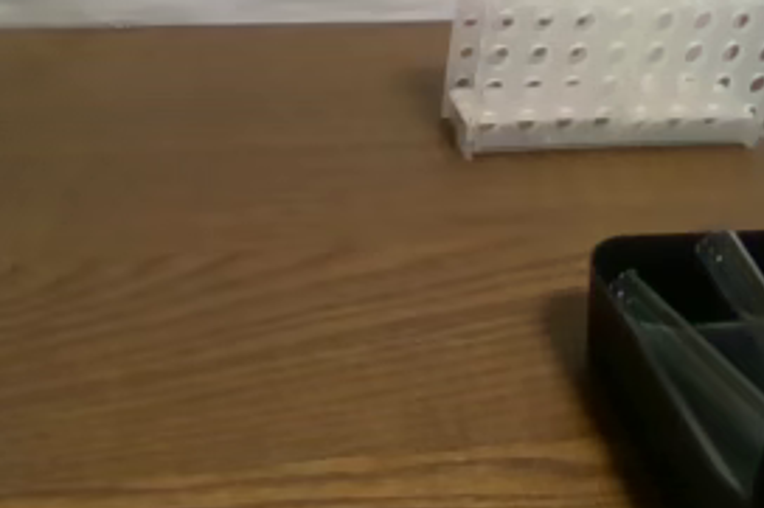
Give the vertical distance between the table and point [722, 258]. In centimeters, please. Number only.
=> 3.5
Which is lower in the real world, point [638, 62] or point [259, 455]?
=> point [259, 455]
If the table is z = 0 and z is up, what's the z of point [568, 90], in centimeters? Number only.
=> 3.7
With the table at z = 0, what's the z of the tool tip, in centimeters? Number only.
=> 17.8
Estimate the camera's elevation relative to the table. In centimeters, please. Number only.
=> 25.7
